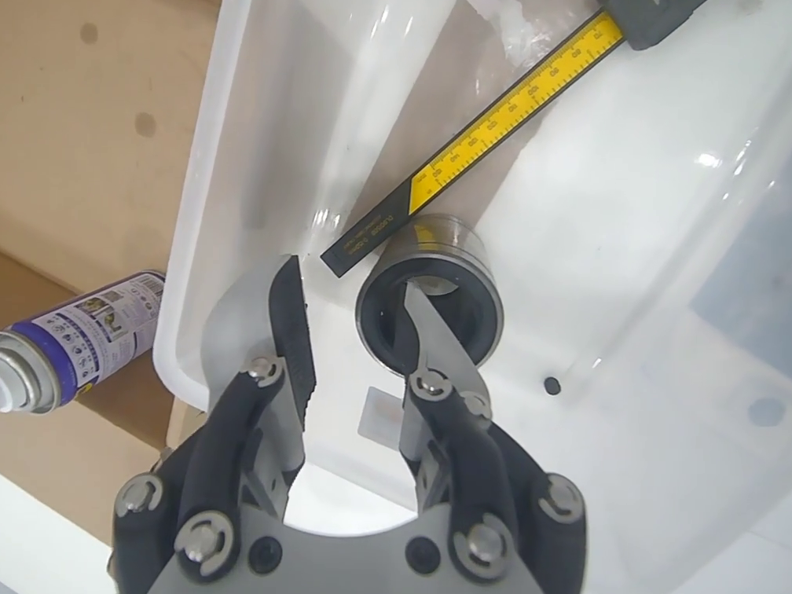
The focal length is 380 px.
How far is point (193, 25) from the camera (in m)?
0.183
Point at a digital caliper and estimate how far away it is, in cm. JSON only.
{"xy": [517, 101], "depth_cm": 15.4}
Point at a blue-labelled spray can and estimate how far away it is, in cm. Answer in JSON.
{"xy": [78, 336], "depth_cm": 17.0}
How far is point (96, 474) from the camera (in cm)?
26.7
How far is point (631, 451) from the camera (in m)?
0.201
